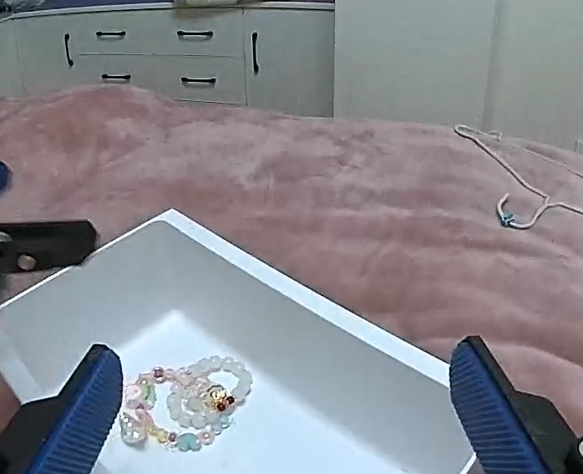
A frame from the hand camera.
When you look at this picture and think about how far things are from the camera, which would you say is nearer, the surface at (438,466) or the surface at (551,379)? The surface at (438,466).
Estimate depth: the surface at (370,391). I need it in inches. 12 inches.
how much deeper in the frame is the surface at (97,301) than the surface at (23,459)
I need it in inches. 12 inches.
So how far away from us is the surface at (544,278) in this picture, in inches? 17 inches.
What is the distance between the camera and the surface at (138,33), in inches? 66 inches.
